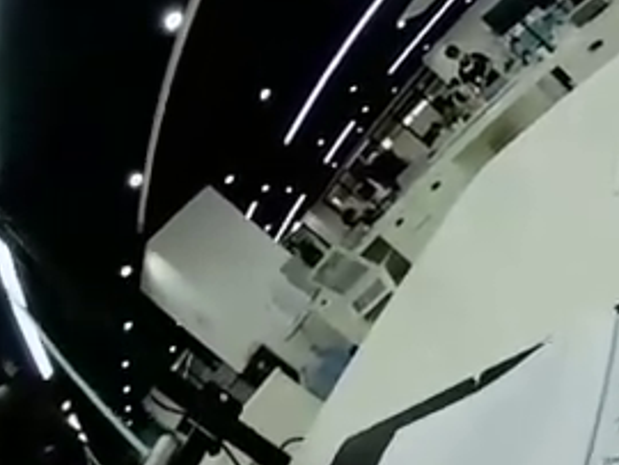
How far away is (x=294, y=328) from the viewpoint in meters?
4.279

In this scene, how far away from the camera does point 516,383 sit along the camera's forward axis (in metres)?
0.196

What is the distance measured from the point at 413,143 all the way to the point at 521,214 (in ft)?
17.505

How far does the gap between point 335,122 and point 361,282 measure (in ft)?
10.059

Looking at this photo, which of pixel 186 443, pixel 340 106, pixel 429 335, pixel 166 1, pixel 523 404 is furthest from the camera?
pixel 340 106

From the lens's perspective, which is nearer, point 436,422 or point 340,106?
point 436,422

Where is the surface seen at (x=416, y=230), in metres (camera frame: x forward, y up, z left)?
(2.762, 0.016, -0.610)

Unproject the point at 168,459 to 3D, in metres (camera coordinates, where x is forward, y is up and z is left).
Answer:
(0.415, -0.200, 0.146)

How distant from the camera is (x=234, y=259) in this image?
4.747 meters

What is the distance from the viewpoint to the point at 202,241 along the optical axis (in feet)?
15.889

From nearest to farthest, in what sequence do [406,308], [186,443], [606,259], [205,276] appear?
[606,259] < [186,443] < [406,308] < [205,276]

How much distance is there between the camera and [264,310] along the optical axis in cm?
446.8

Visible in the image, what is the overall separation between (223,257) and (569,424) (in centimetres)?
471.5

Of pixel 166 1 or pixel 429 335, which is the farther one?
pixel 166 1

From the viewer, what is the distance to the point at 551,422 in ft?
0.483

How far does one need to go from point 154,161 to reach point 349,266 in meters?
2.181

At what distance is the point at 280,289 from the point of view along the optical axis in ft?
14.480

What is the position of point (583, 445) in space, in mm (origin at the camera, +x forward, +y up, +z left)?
(121, -64, -83)

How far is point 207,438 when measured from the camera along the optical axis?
0.527m

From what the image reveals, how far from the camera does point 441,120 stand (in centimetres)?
554.1

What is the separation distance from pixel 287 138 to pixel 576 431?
579.2 cm

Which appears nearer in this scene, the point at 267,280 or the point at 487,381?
the point at 487,381

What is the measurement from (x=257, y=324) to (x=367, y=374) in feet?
13.049
